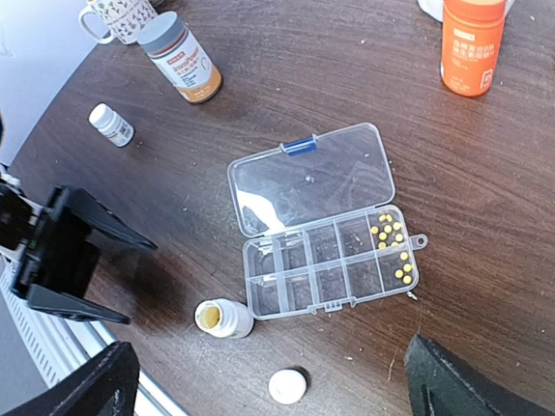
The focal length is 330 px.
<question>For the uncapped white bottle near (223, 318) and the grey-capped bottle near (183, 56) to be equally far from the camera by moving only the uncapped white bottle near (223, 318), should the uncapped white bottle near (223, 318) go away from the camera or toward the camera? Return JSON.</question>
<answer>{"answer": "away from the camera"}</answer>
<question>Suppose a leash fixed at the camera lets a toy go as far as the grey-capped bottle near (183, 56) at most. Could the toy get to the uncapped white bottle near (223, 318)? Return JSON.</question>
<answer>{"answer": "yes"}</answer>
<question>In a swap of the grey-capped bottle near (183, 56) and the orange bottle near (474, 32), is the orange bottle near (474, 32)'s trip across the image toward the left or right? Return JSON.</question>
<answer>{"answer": "left"}</answer>
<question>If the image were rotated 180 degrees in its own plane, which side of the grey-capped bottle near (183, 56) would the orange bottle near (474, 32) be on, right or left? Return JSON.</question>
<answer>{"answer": "left"}</answer>
